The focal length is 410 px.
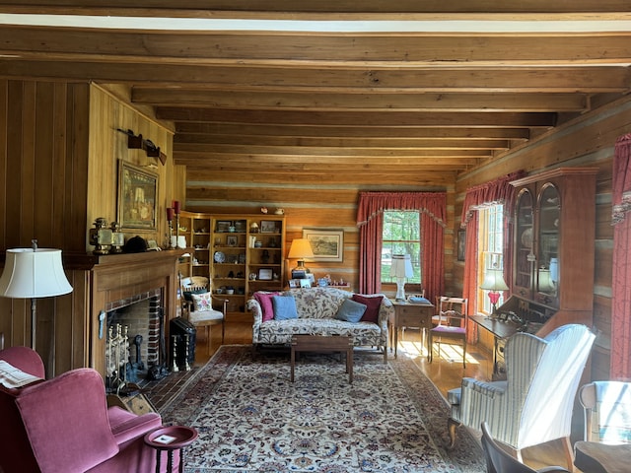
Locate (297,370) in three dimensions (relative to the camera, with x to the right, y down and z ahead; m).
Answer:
(-0.22, 1.60, 4.88)

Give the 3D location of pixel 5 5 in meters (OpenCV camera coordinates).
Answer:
(-1.66, -1.24, 2.19)

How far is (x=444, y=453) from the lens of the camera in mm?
3053

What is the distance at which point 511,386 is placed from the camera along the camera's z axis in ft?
8.78

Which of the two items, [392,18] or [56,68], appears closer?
[392,18]

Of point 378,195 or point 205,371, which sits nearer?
point 205,371

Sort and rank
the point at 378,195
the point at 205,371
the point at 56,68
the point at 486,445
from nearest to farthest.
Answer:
the point at 486,445
the point at 56,68
the point at 205,371
the point at 378,195

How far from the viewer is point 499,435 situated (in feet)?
9.03

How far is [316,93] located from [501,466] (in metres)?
3.53

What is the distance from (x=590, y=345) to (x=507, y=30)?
2.10m

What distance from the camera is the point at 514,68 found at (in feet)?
11.0

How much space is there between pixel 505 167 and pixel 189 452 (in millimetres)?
5071

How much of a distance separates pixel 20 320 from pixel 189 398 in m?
1.62

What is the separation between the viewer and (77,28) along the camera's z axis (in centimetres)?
274

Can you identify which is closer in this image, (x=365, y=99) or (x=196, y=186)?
(x=365, y=99)

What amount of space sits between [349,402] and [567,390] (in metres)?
1.91

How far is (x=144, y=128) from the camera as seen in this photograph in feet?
14.9

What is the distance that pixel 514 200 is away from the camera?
4.96m

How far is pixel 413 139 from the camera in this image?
5410mm

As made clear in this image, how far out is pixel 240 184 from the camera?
800cm

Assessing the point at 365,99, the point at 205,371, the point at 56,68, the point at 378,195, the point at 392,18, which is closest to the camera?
the point at 392,18

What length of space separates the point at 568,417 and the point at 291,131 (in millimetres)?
4046

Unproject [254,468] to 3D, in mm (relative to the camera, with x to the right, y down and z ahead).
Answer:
(-416, 1593, 2805)
